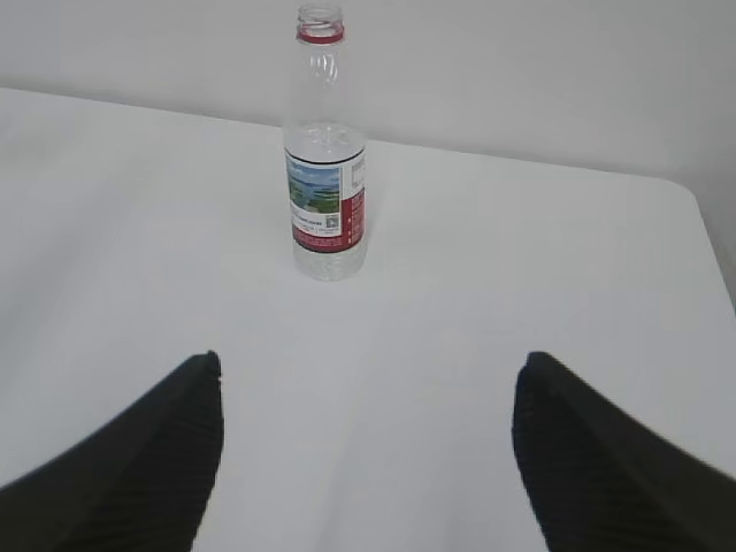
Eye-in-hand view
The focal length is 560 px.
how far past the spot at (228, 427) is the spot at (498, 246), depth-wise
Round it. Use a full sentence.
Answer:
The range offset of the spot at (498, 246) beyond the spot at (228, 427) is 15 centimeters.
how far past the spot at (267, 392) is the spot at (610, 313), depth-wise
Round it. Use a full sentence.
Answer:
The range offset of the spot at (610, 313) beyond the spot at (267, 392) is 7 centimeters.
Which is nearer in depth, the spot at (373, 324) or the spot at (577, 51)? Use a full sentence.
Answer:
The spot at (373, 324) and the spot at (577, 51) differ in depth, and the closer of them is the spot at (373, 324).
